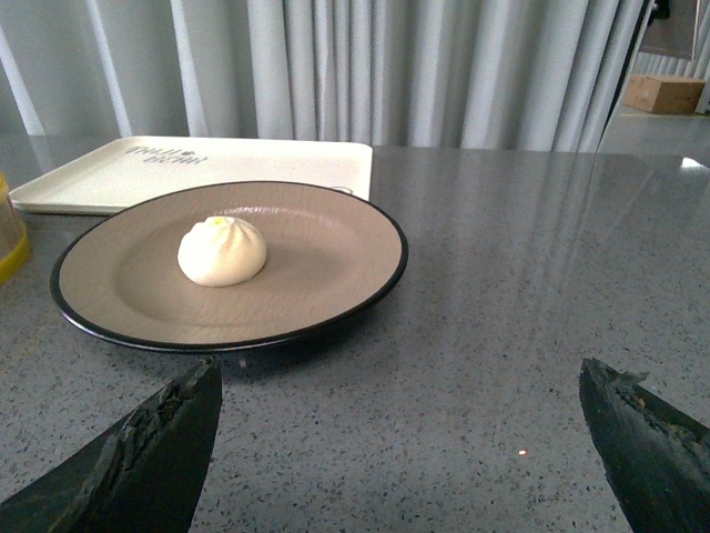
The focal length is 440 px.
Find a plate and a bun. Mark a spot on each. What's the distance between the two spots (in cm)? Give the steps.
Plate: pixel (323, 279), depth ≈ 31.2 cm
Bun: pixel (223, 251), depth ≈ 29.0 cm
Gap across the image ≈ 6.7 cm
Depth gap = 31.2 - 29.0 = 2.2 cm
Distance = √(gap across the image² + depth gap²) = √(6.7² + 2.2²) = 7.1 cm
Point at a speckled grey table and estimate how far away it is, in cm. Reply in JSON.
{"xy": [521, 279], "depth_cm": 36.9}
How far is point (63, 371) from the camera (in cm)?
26.4
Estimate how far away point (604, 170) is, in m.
0.644
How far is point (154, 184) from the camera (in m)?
0.550
